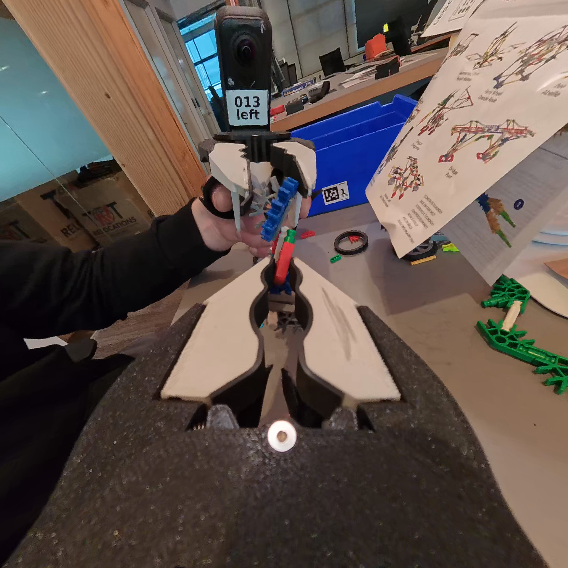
The blue bin near (353, 147) and the grey table near (445, 347): which of them is farther from the lens?
A. the grey table B. the blue bin
Answer: B
Camera-wise, point (182, 356) or point (186, 101), which is closer?
A. point (186, 101) B. point (182, 356)
Answer: B
Find the depth of the green connector assembly near (516, 338).
A. 6.7 inches B. 4.2 inches C. 2.6 inches D. 10.7 inches
Answer: A
For point (428, 340) and the blue connector near (278, 206), whose distance to the camera is larger?
A. the blue connector near (278, 206) B. point (428, 340)
Answer: B
Depth difference? point (33, 261) vs. point (512, 61).
A. 6.6 inches B. 2.1 inches C. 3.7 inches
Answer: A
